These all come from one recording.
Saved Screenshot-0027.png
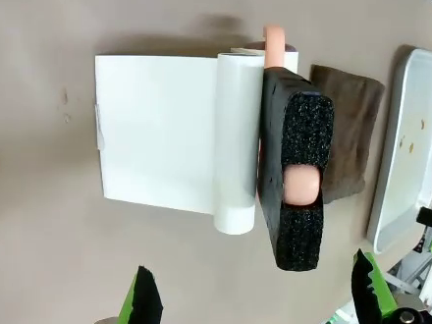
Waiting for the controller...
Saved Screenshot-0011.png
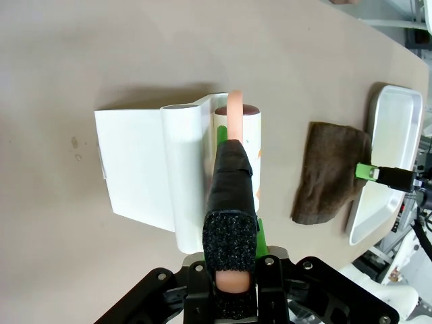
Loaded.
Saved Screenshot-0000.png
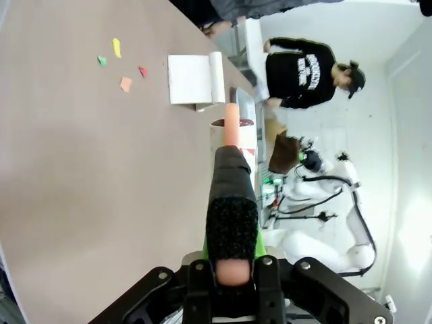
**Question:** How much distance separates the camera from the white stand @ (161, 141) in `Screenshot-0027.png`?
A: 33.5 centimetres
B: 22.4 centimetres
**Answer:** B

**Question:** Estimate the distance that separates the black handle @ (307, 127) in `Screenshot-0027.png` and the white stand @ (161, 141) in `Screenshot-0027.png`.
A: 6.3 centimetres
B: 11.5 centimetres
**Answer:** B

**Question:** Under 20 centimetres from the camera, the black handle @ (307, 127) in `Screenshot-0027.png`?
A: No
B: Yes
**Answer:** B

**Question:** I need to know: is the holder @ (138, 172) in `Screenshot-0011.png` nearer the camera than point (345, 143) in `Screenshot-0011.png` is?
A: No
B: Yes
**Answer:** B

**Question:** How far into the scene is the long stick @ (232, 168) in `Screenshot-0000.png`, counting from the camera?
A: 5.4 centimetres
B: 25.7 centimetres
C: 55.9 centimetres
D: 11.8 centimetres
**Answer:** D

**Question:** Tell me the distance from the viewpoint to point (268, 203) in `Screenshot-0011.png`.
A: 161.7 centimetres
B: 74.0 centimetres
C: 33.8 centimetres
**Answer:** C

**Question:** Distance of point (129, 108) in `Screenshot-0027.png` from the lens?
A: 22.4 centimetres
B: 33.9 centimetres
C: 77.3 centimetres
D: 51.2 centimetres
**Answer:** A

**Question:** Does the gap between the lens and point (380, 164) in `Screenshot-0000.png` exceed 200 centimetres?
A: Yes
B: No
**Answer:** A

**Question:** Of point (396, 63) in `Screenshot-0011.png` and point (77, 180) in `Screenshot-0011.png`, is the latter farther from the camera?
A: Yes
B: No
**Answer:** B

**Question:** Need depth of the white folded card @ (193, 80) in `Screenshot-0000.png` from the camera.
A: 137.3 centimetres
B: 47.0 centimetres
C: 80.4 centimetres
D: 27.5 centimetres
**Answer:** B

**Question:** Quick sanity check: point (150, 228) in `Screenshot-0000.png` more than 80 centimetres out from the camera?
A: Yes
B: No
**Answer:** B

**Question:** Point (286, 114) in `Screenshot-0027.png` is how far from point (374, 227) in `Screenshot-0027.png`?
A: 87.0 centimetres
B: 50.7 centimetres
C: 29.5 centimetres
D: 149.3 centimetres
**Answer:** B

